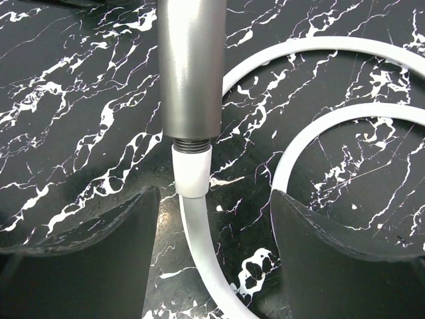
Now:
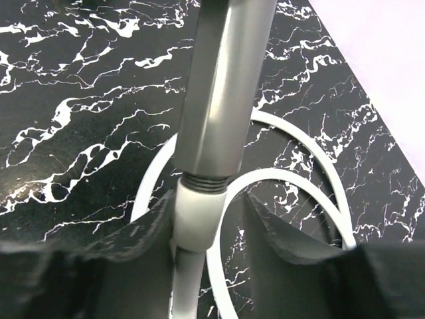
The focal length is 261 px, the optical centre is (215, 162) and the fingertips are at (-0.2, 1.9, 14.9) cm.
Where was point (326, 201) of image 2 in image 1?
out of view
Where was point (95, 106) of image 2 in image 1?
[132, 101]
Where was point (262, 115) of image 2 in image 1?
[317, 41]
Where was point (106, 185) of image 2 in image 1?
[154, 168]
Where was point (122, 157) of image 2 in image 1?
[164, 138]
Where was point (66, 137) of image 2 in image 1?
[113, 135]
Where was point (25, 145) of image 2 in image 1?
[84, 151]
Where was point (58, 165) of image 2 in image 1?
[111, 161]
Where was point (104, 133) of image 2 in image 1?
[144, 121]
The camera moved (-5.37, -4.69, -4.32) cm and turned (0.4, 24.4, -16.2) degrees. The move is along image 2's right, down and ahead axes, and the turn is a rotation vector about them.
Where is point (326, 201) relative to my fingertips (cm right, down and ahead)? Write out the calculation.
In image 1: out of view, so can't triangulate
Depth by eye: about 36.4 cm
Right of the camera = (x - centre x) * depth / focal length = (326 - 215) * 36.4 / 261 = 15.5 cm
Down from the camera = (y - centre y) * depth / focal length = (201 - 162) * 36.4 / 261 = 5.4 cm
Offset = (right, down, depth) - fingertips = (15.5, 5.4, 36.4) - (-0.2, 1.9, 14.9) = (15.7, 3.5, 21.5) cm
Would closing now pinch that exact spot? no
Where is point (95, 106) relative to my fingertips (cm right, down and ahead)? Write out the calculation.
In image 1: (132, 101)
Lens distortion: small
With the camera's turn undone = (132, 101) rotated by (-0.4, -24.4, 16.2) degrees = (11, 43)
Disparity in x = 11 - 95 = -84 px
Pixels from centre = 11 - 215 = -204 px
Depth = (focal length * move right - pixels from centre * move ahead) / disparity = (261 * (-5.37) - (-204) * (-4.32)) / (-84) = (-1401.57 - 881.28) / (-84) = -2282.85 / (-84) = 27.2 cm
Right of the camera = (x - centre x) * depth / focal length = (95 - 215) * 27.2 / 261 = -12.5 cm
Down from the camera = (y - centre y) * depth / focal length = (106 - 162) * 27.2 / 261 = -5.8 cm
Offset = (right, down, depth) - fingertips = (-12.5, -5.8, 27.2) - (-0.2, 1.9, 14.9) = (-12.3, -7.7, 12.3) cm
Would closing now pinch that exact spot? no
